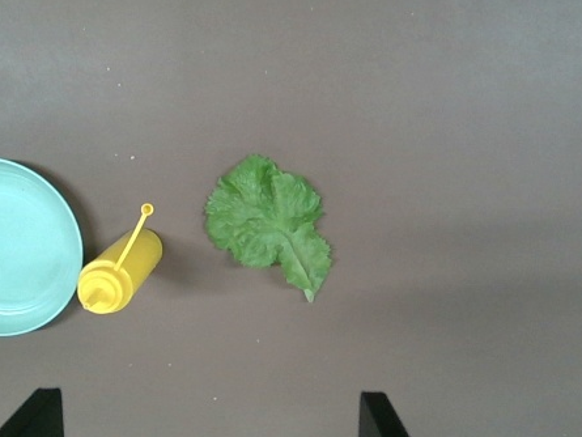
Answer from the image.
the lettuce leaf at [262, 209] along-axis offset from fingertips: 38 centimeters
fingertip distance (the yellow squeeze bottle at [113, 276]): 27 centimeters
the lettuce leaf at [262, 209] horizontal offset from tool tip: Right by 3 centimeters
